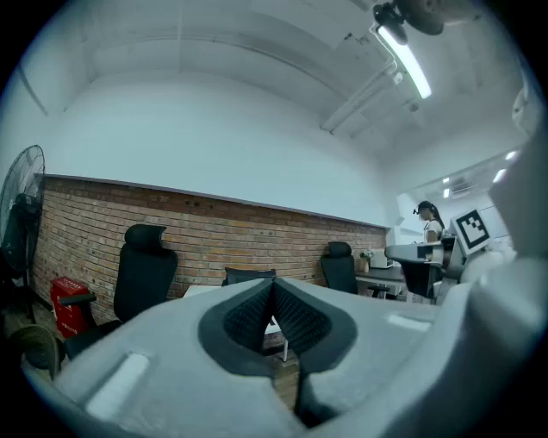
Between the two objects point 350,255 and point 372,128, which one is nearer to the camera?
point 350,255

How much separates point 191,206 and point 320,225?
4.199 ft

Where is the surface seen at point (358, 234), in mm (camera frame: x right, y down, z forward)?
(1246, 240, 1730)

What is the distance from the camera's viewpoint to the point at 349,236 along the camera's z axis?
1631mm

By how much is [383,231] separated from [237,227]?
280.1 cm

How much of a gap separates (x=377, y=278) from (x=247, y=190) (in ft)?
5.420

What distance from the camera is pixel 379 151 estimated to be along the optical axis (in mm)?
2347

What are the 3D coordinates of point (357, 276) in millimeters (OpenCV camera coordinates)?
(1017, 706, 1363)

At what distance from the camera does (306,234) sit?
4.324ft

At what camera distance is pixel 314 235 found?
1366mm

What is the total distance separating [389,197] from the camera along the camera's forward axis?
2236mm

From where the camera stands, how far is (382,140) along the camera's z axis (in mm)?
1910

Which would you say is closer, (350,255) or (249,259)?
(249,259)

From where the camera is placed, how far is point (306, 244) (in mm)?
1301

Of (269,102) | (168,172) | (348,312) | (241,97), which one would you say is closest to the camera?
(348,312)

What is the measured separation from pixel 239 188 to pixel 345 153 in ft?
5.543

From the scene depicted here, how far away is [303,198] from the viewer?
119.3 cm

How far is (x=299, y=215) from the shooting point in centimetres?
131.8

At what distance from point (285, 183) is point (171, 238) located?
103.2cm

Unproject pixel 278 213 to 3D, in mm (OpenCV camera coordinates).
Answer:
(45, -53, 1221)

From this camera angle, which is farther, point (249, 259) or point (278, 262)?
point (278, 262)

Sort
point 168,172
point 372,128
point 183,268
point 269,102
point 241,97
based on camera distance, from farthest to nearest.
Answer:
point 372,128 > point 269,102 > point 241,97 > point 183,268 > point 168,172

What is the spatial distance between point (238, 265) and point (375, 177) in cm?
271.4
